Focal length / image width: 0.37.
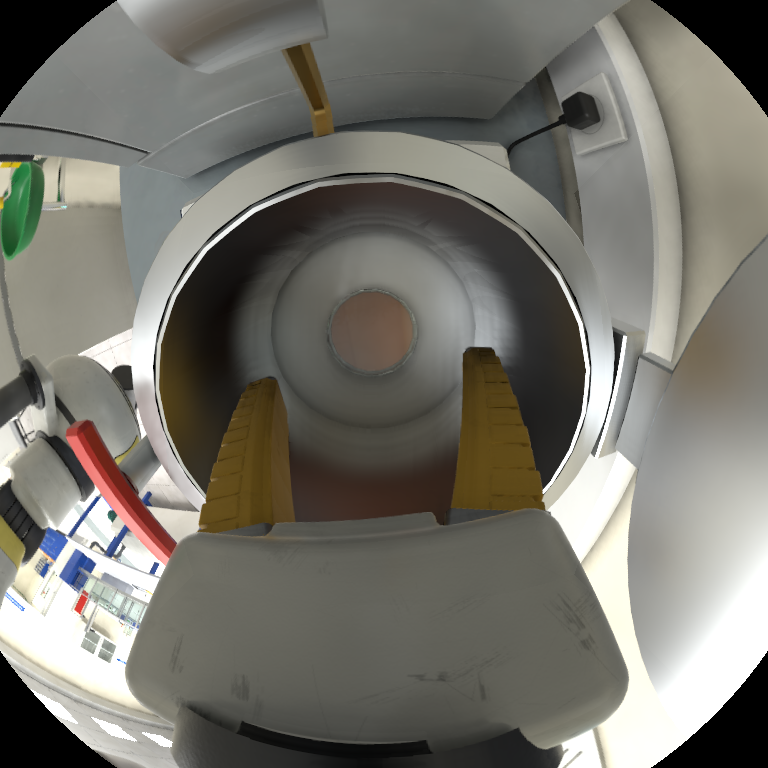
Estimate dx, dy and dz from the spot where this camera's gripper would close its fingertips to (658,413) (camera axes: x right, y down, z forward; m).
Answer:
(0.140, 0.015, -0.079)

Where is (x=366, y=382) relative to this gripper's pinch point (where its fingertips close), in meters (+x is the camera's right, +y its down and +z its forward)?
(-0.011, -0.001, 0.132)

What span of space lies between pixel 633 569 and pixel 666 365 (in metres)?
0.122

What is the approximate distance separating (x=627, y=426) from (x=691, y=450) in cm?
4.5

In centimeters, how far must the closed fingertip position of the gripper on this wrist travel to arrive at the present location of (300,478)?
11.3

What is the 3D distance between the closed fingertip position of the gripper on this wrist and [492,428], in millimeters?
94

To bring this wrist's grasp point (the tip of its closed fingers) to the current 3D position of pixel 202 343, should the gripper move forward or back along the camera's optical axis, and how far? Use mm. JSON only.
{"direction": "back", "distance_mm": 30}

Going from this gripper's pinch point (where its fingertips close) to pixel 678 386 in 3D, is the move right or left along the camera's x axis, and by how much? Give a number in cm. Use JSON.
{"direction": "right", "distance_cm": 13.8}

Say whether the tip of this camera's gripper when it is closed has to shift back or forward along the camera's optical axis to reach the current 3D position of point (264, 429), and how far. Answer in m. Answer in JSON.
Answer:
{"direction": "back", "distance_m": 0.059}

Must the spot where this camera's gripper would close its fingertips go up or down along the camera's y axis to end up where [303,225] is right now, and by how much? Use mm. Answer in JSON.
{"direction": "up", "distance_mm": 85}

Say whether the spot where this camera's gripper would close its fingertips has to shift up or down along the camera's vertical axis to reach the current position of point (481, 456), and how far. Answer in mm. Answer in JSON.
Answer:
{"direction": "down", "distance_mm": 21}

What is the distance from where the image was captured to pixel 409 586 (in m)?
0.036

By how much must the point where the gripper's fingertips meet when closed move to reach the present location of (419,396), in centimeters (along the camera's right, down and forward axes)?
(4.7, 1.4, 14.1)

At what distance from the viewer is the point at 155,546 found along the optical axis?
0.114 metres

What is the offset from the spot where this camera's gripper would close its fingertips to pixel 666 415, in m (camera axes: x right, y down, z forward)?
(0.140, 0.015, -0.084)

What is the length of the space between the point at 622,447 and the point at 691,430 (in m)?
0.051

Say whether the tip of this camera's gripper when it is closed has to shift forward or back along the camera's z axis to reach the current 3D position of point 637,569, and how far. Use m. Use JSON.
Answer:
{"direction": "back", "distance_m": 0.077}

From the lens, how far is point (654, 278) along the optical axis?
162mm

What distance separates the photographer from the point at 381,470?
26.0 cm

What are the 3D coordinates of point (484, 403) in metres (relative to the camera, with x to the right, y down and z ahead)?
(0.038, 0.007, 0.101)
